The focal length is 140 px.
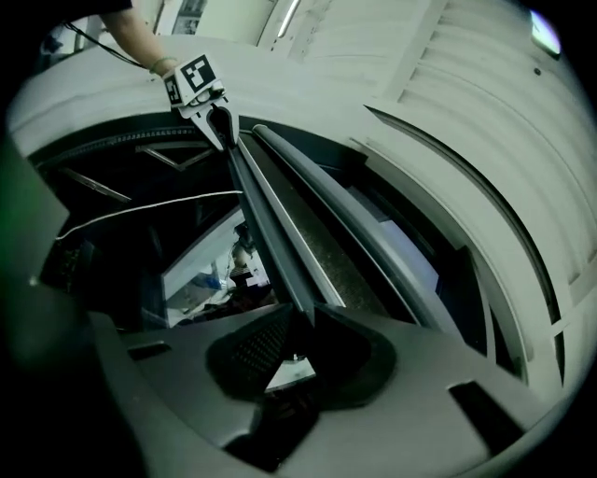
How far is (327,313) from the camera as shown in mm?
78

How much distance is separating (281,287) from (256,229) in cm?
6.5

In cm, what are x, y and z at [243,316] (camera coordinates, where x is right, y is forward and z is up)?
(-3.1, 6.7, -4.4)

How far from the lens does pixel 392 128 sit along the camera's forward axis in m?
0.624

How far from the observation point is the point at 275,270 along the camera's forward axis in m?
0.125

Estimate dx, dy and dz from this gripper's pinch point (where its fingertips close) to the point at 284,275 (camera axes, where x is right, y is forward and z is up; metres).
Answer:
(-0.007, 0.014, 0.018)

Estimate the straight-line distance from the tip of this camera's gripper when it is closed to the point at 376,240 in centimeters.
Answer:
11.5

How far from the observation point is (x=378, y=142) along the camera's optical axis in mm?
717

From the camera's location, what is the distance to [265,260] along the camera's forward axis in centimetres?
13.4

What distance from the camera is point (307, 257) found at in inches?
5.09

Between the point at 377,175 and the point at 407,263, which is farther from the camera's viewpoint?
the point at 377,175

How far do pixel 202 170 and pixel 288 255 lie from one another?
1.541ft

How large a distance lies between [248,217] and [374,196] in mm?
868

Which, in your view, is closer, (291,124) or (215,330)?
(215,330)

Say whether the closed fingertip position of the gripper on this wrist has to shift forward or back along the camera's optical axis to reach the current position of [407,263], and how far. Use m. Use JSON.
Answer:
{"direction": "forward", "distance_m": 0.037}

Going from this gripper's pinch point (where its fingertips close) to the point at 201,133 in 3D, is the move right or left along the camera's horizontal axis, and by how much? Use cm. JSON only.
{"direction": "left", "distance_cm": 18.3}

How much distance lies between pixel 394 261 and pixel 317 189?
131mm

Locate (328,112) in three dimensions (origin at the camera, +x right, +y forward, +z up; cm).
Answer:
(12.4, 49.2, 54.0)

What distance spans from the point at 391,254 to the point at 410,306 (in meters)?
0.064

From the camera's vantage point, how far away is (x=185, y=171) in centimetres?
35.7

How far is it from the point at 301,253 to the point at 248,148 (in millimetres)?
246

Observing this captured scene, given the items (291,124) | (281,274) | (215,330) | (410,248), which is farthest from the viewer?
(410,248)

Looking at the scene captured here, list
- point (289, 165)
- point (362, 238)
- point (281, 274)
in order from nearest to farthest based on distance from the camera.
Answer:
point (281, 274), point (362, 238), point (289, 165)

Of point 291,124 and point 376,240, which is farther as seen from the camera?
point 291,124

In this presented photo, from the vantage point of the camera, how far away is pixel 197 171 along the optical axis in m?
0.379

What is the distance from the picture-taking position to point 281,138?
0.313 meters

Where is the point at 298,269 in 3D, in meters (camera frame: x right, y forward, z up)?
(-0.001, 0.126, -0.031)
